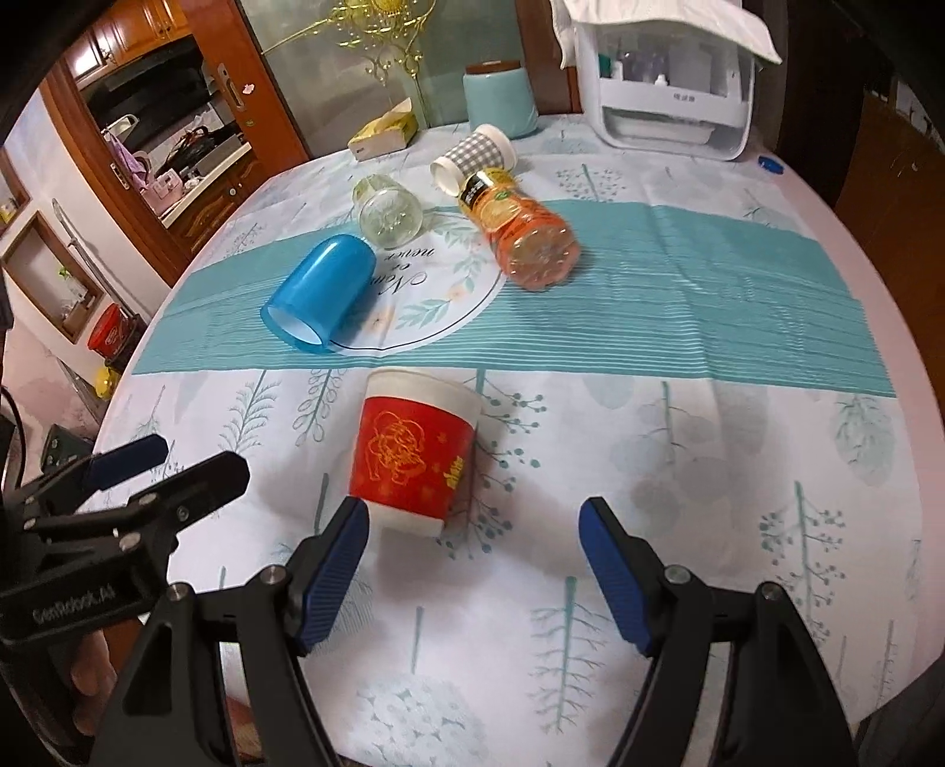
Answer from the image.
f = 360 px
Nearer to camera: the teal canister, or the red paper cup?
the red paper cup
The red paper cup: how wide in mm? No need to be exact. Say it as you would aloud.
fifty-six millimetres
